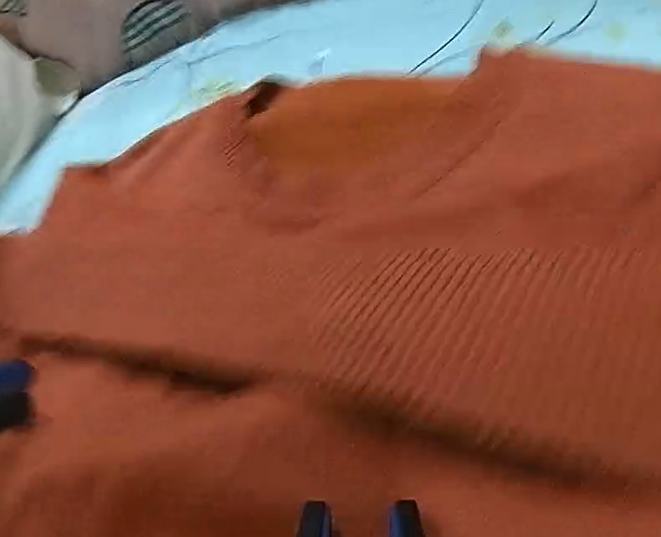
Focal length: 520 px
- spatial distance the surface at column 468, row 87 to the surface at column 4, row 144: 23 inches
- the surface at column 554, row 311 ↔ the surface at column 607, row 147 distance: 3 inches
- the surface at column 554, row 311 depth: 4 inches
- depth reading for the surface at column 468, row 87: 9 inches
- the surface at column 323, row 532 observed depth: 4 inches
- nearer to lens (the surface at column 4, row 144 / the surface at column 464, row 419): the surface at column 464, row 419
